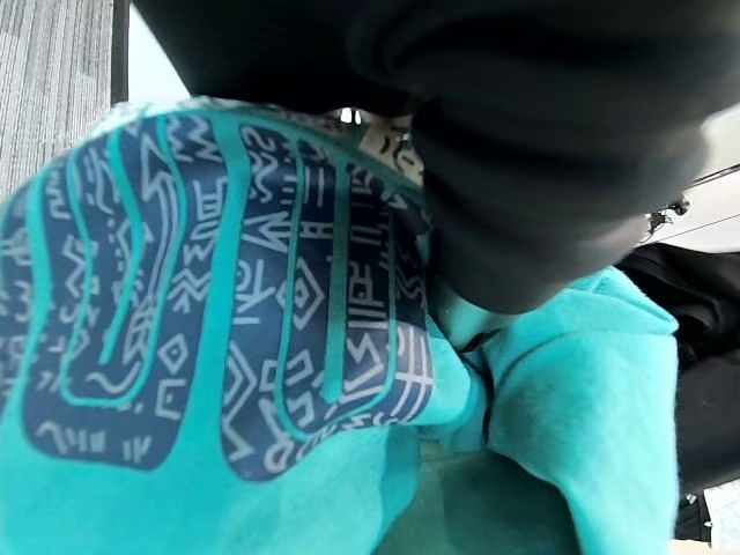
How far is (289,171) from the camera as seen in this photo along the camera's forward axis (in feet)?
0.280

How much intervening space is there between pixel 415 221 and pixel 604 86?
0.044 metres

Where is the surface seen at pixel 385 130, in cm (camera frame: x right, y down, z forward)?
(0.2, -4.6, 9.9)

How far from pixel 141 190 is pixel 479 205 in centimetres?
7.5

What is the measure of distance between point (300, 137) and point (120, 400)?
0.071m

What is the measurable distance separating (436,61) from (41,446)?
0.344 ft

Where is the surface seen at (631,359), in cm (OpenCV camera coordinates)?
(6.8, 1.6, 9.7)

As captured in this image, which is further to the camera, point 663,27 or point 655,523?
point 655,523

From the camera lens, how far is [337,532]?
0.088 meters

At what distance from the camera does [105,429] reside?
77mm

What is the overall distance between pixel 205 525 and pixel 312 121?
3.86 inches

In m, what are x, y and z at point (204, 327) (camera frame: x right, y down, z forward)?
(-0.038, 0.007, 0.080)

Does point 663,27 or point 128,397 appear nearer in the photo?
point 663,27

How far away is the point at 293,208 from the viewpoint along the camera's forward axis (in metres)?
0.084

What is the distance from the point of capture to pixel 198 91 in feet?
0.302

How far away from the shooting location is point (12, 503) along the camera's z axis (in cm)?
7.0

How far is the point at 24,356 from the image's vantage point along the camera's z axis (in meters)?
0.079

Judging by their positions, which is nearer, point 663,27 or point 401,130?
point 663,27

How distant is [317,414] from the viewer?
78mm

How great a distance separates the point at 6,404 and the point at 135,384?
0.089 ft

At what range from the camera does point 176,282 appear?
81 mm
